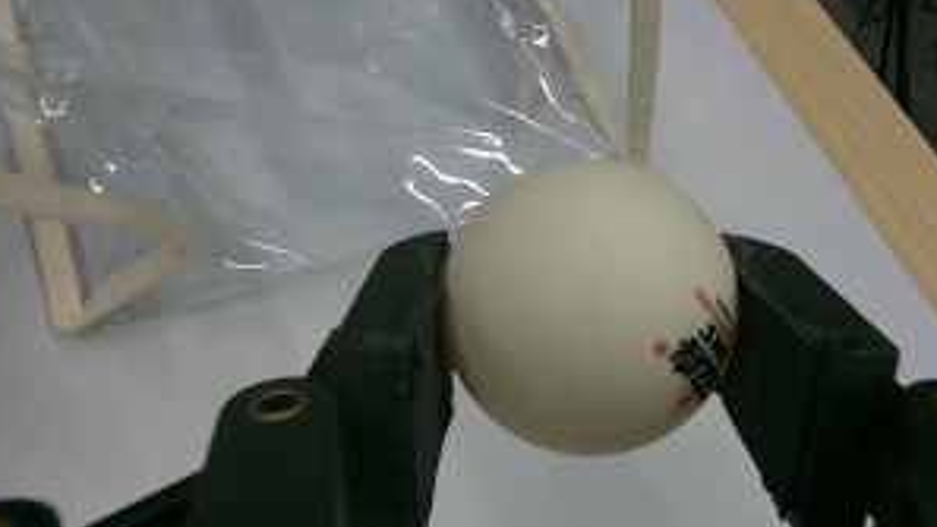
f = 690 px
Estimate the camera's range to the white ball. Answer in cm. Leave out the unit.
7.7
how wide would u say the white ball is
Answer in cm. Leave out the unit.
3.5
